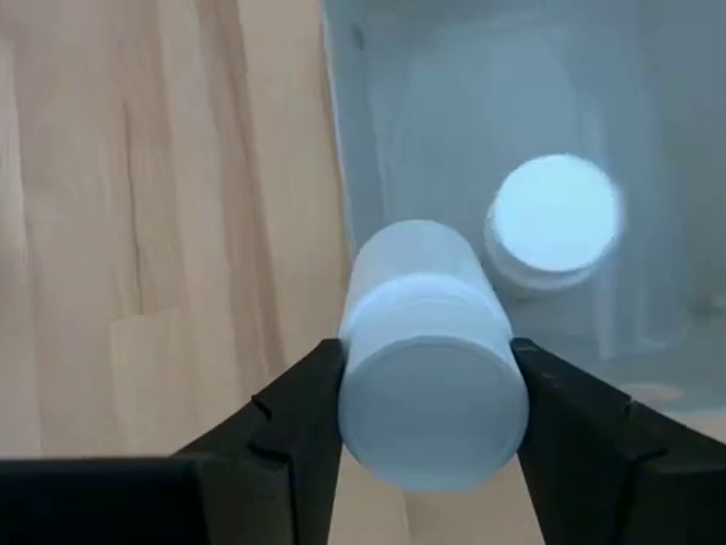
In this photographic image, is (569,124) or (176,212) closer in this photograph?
(569,124)

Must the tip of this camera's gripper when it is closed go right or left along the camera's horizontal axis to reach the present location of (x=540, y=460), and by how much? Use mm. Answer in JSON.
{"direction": "right", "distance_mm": 17}

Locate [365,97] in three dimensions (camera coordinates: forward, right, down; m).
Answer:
(0.230, 0.001, -0.082)

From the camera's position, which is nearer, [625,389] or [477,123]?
[625,389]

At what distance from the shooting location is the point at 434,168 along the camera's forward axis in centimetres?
22.2

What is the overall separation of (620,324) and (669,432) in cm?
15.1

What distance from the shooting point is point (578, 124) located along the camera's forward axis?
210 mm

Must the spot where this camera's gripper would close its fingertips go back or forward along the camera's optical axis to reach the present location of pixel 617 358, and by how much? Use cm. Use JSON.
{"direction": "forward", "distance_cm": 8.9}

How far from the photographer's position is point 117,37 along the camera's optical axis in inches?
10.58

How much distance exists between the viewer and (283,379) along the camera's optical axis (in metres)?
0.084

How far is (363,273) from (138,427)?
0.596 ft

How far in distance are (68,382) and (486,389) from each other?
24.7cm

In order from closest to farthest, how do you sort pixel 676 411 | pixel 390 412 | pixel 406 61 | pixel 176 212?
pixel 390 412, pixel 676 411, pixel 406 61, pixel 176 212

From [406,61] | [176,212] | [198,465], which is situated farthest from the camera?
[176,212]

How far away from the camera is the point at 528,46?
21.8 cm

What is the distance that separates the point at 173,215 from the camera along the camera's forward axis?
0.250 metres

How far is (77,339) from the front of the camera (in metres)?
0.256

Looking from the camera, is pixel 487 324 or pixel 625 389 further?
pixel 625 389

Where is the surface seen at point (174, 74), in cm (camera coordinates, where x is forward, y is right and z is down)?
(25.8, -9.9, -10.4)

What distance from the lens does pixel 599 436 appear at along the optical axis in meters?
0.064

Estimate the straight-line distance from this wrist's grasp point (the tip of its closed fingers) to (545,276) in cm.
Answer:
5.5

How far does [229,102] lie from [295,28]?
0.050 m

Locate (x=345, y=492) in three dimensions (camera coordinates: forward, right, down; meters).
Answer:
(0.218, -0.008, 0.099)

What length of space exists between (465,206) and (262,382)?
12.4cm

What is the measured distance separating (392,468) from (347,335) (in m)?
0.027

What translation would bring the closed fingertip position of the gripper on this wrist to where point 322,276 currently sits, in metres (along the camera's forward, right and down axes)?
(0.121, -0.032, -0.017)

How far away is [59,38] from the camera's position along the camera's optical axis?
0.278 metres
